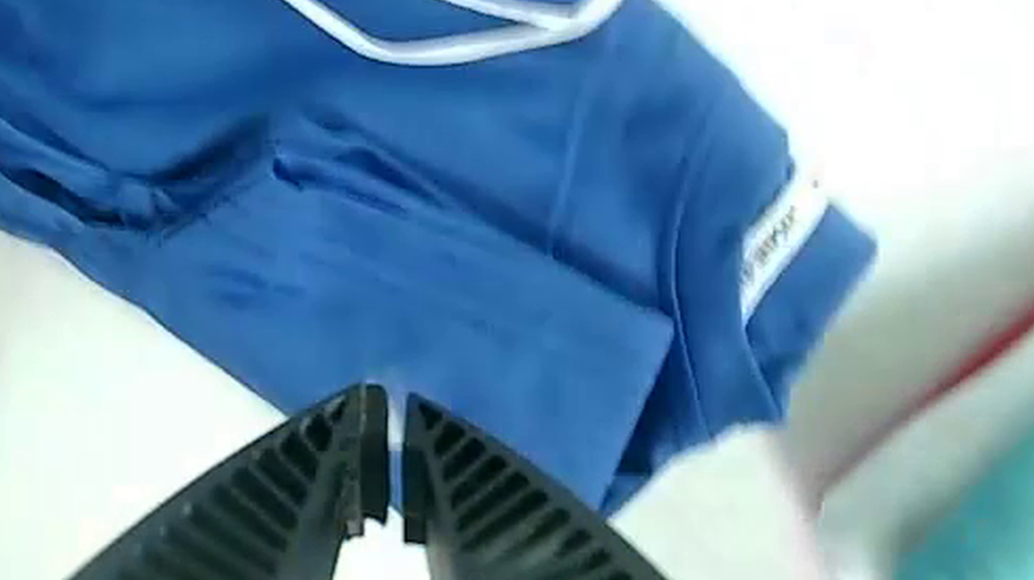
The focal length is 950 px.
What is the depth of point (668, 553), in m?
0.253
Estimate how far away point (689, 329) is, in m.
0.216
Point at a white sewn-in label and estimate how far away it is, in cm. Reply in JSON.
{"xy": [778, 238], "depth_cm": 21.4}
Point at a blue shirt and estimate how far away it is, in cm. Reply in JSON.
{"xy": [244, 39], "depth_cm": 21.4}
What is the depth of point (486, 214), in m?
0.222
